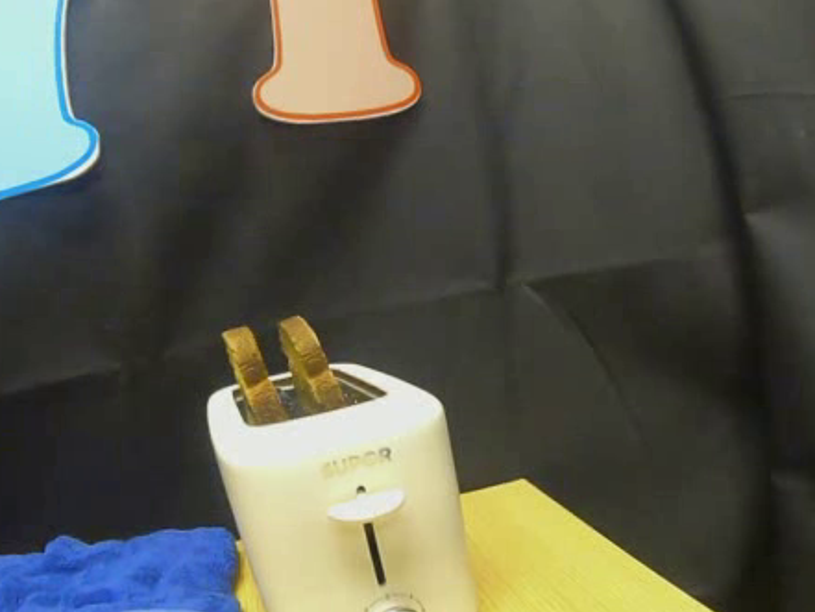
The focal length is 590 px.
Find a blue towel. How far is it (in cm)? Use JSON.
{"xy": [78, 609], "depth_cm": 35.2}
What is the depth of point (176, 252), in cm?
46.9
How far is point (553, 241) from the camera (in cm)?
54.9
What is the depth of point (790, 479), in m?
0.417
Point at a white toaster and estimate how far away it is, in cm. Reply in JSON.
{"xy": [340, 485], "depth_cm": 28.4}
